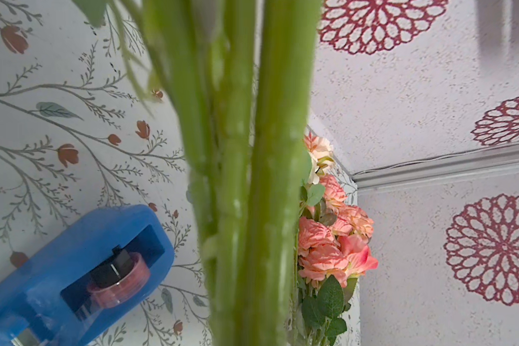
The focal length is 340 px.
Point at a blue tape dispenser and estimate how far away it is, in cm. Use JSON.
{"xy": [103, 265], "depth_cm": 20.2}
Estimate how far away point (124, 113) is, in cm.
26.4
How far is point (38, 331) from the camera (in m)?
0.173
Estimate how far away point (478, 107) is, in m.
0.570
